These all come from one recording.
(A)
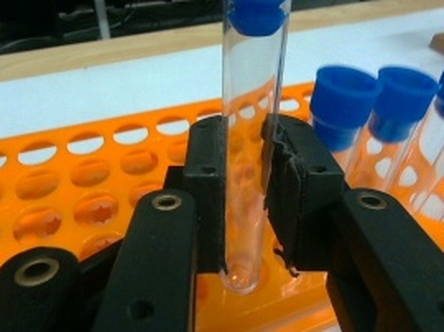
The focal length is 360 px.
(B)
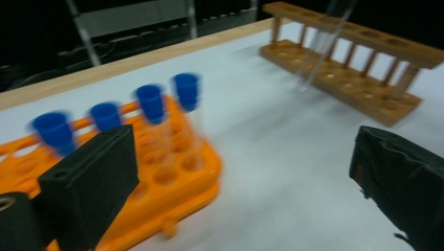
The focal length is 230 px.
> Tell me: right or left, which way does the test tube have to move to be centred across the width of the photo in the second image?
right
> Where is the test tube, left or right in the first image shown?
right
